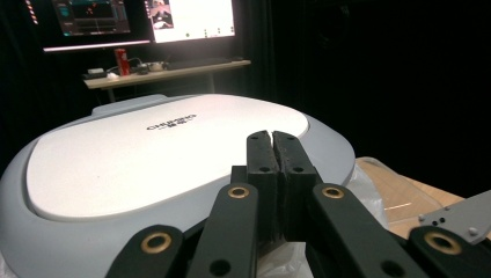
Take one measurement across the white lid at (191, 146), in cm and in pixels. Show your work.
Real size ≈ 16.2 cm
Edge pixels: (27, 186), (305, 119)
Size in pixels = √((305 - 27)² + (186 - 119)²) = 286 px
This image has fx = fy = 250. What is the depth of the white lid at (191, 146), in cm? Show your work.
Depth = focal length · real size / size in pixels = 250 · 16.2 / 286 = 14.2 cm
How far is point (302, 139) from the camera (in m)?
0.15
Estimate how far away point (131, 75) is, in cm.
140.9
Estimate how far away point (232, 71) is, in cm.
220.1
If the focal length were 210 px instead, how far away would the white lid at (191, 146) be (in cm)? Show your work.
Depth = focal length · real size / size in pixels = 210 · 16.2 / 286 = 11.9 cm
